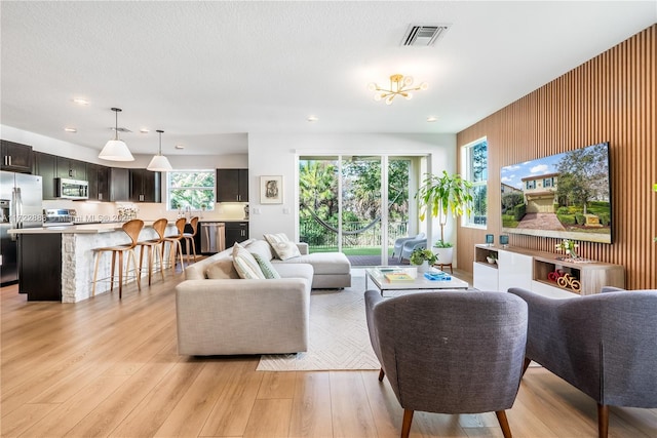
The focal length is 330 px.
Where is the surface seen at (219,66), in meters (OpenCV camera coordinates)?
(-1.06, -1.49, 3.21)

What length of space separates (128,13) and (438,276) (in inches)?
133

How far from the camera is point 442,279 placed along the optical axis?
3229 millimetres

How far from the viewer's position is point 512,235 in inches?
177

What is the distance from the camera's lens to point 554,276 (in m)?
3.30

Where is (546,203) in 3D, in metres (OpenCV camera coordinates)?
(2.43, -0.17, 3.68)

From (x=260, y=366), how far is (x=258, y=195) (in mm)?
3934

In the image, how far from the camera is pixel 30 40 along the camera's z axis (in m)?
2.71

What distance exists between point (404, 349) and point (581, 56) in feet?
11.0

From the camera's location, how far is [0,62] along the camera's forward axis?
3080mm

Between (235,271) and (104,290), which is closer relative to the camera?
(235,271)

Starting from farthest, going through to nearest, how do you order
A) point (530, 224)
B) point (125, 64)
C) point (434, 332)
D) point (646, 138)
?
point (530, 224) → point (125, 64) → point (646, 138) → point (434, 332)

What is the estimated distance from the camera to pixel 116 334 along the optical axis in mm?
2992

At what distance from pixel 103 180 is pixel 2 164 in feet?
8.20

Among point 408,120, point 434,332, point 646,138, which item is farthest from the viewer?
point 408,120

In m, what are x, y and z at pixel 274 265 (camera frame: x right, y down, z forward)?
(-0.70, 0.60, 4.27)

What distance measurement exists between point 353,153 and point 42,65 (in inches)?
169

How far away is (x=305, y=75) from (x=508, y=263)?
10.2ft

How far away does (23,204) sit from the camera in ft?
16.9

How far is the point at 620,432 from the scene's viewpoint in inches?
64.9

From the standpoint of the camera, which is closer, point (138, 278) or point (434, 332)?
point (434, 332)

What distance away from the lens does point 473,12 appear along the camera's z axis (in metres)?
2.37

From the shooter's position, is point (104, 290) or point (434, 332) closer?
point (434, 332)
